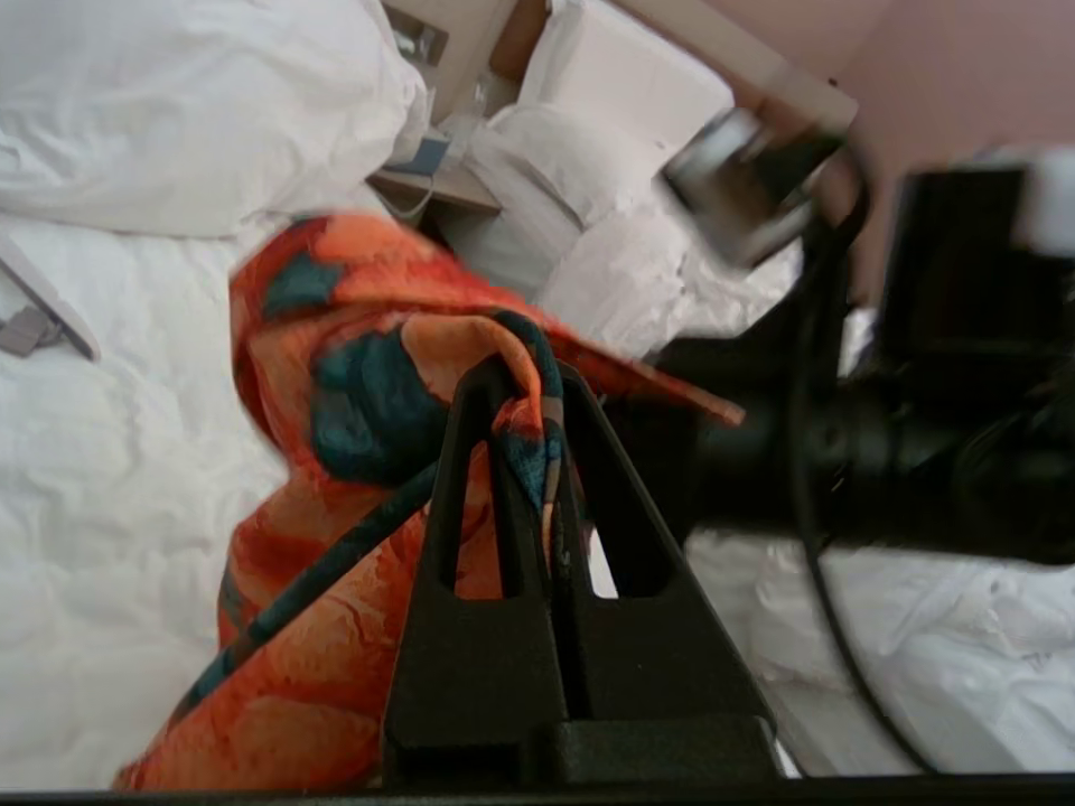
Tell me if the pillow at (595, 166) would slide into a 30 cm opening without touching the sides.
Yes.
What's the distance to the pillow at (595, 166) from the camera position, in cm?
145.7 cm.
